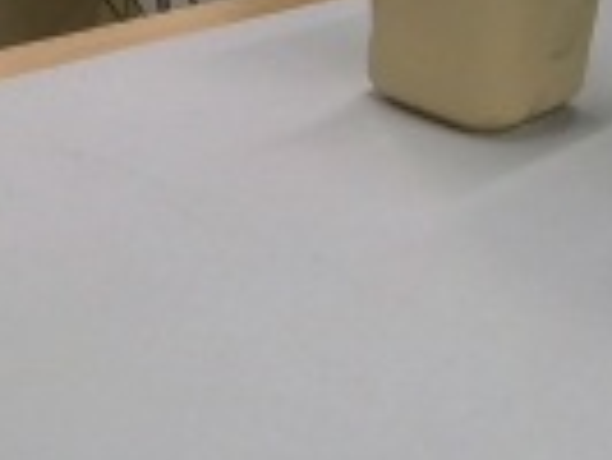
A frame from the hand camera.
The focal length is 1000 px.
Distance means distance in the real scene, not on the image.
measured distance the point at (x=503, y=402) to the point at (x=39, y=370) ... 130 millimetres
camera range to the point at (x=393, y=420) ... 283 millimetres
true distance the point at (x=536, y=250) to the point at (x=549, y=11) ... 122 millimetres
